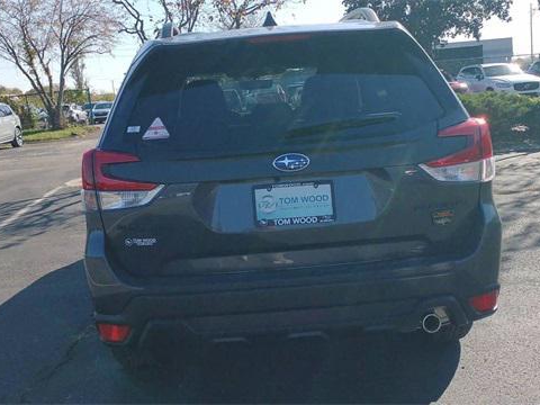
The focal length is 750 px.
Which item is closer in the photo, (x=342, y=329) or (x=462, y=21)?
(x=342, y=329)

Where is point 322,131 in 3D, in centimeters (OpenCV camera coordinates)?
(25, -34, 360)

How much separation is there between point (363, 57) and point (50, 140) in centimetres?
2822

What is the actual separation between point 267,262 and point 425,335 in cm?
151

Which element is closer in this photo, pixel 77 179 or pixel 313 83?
pixel 313 83

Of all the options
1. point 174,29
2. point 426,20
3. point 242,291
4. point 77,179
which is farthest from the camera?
point 426,20

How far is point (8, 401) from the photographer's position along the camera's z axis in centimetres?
420

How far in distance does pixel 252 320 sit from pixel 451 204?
1.11 metres

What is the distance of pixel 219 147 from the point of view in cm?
353

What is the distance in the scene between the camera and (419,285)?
3542 mm

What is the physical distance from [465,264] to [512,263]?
3.06 m

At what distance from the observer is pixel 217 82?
3.83 meters

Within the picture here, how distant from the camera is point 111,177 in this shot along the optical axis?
3.59m

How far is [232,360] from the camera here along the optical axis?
4.65 meters

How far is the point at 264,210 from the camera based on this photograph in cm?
353

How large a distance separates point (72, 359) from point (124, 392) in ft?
2.29

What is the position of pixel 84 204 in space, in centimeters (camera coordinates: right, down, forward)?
(-93, 1, 376)

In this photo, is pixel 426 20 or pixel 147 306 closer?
pixel 147 306

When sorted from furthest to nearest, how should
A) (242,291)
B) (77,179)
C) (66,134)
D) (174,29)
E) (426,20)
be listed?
(426,20) > (66,134) > (77,179) > (174,29) > (242,291)

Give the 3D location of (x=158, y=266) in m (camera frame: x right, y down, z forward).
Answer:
(-0.53, 0.30, 3.58)

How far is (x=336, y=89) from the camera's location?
12.3ft

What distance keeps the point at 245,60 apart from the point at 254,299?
3.96 feet

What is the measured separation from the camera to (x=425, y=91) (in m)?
3.75
